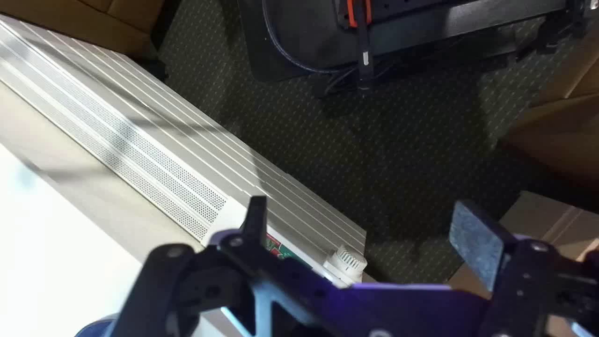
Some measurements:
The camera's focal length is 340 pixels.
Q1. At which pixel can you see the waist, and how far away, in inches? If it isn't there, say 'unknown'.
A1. unknown

